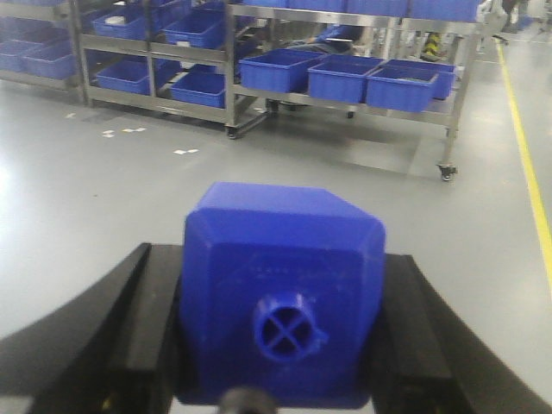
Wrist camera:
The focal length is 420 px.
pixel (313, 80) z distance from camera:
248 cm
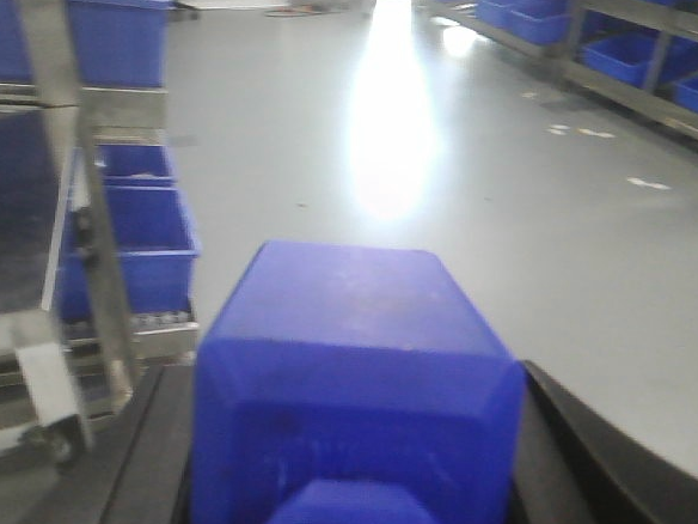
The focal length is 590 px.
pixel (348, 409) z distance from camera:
7 cm
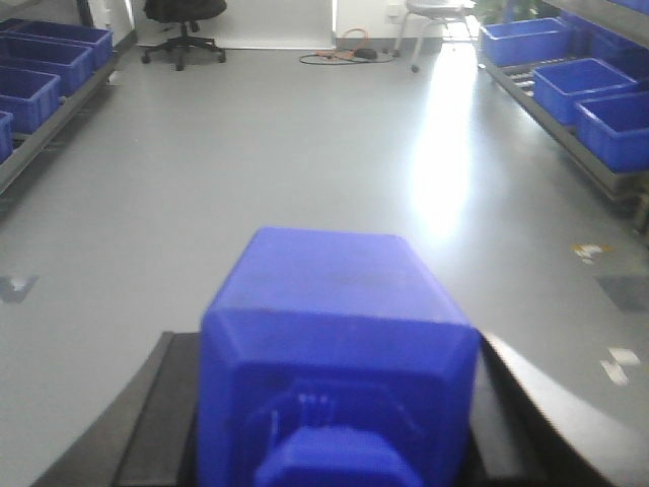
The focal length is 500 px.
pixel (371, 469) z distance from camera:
7 cm
